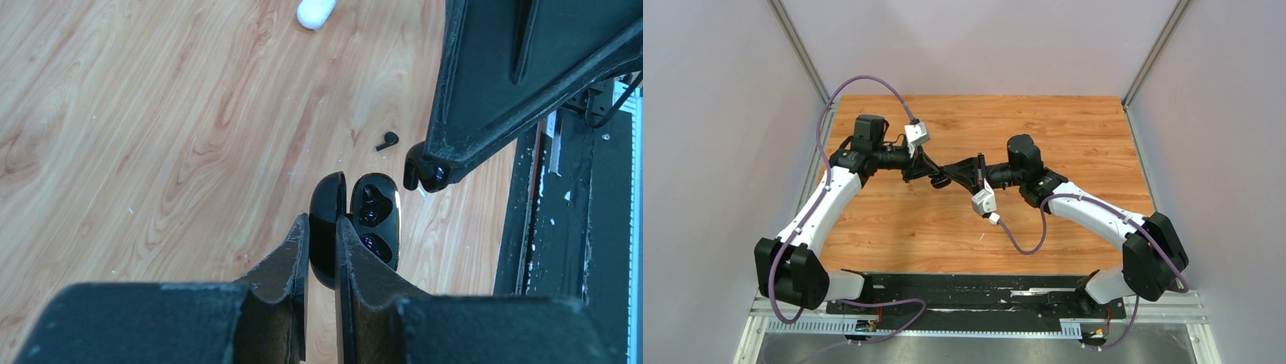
> What is the depth value of the spot at 556,171?
A. 8 in
B. 16 in
C. 4 in
D. 2 in
B.
> i need the depth for the spot at 549,166
A. 9 in
B. 16 in
B.
> How far from the camera would you say the black earbud @ 386,141 is?
A. 8 in
B. 4 in
C. 2 in
D. 16 in
D.
> How far back from the lens is the spot at 267,131?
A. 46 in
B. 27 in
C. 16 in
C.
> What's the length of the vector from the black earbud @ 386,141 to the spot at 250,206?
A. 14 in
B. 4 in
C. 27 in
D. 7 in
D.
> From where this photo was taken, how far away is the spot at 312,65?
A. 17 in
B. 25 in
C. 8 in
D. 11 in
A.
> Is the spot at 73,120 at less than 27 in from the camera?
A. No
B. Yes
B.
> Range to the spot at 218,132?
A. 10 in
B. 38 in
C. 15 in
D. 24 in
C.
